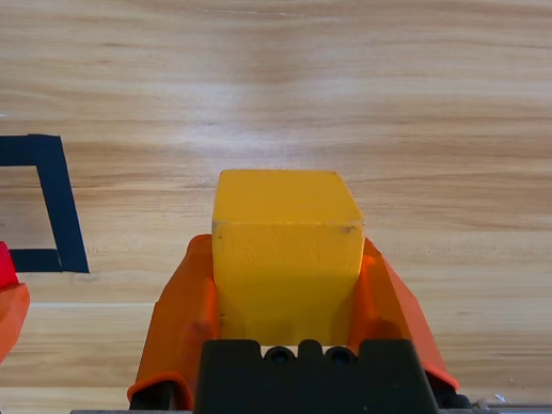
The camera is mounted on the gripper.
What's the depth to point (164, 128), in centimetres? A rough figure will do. 26 cm.
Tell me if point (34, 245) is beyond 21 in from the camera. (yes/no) No.
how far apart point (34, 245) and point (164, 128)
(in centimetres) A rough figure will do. 13 cm.
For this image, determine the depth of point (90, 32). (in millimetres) 232 mm.
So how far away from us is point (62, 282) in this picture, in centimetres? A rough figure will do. 30 cm.
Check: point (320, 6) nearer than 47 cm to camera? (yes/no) Yes.
